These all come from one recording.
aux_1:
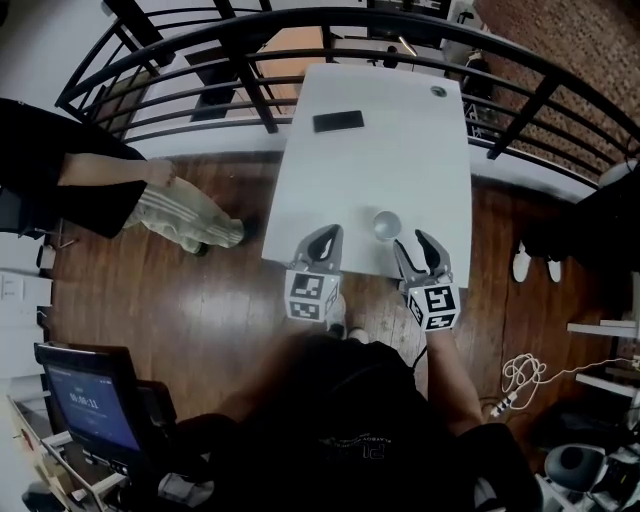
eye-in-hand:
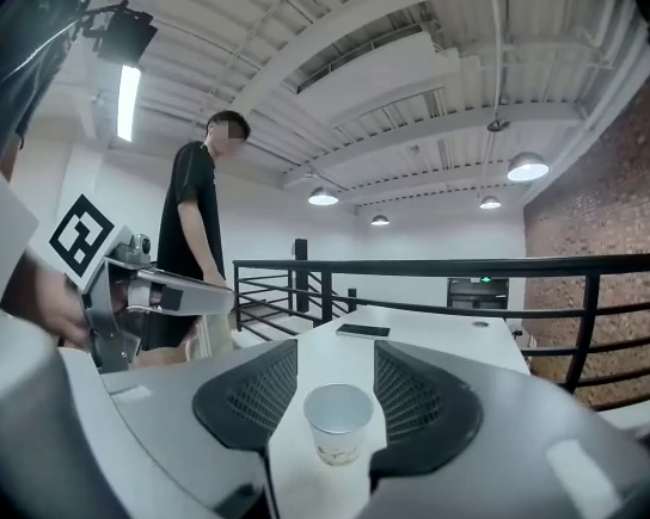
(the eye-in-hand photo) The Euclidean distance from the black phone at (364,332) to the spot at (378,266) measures 0.5 m.
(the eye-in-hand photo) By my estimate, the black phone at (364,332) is 0.5 m from the camera.
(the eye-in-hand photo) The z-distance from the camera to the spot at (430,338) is 0.5 m.
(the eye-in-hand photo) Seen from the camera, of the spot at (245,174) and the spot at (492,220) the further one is the spot at (492,220).
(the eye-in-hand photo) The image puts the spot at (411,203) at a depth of 5.5 m.
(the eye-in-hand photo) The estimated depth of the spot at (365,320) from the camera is 0.7 m.
